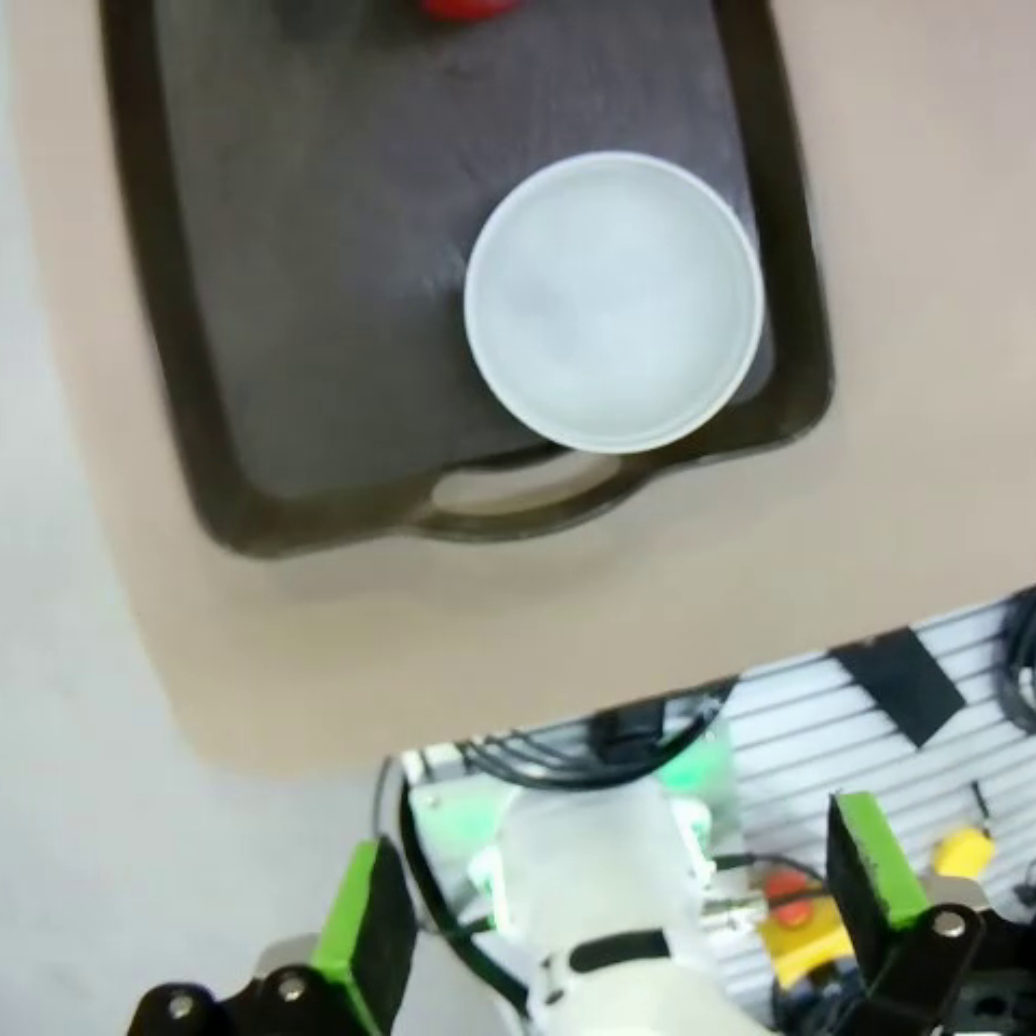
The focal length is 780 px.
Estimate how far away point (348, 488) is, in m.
0.337
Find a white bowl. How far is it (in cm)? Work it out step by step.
Pixel: (611, 279)
Opposite edges: (465, 303), (762, 303)
Size in the image = 762 - 465 = 297 px
Actual size ≈ 12.3 cm
Distance = focal length · actual size / size in the image = 780 · 12.3 / 297 = 32.3 cm
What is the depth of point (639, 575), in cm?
39.4
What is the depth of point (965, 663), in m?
0.584
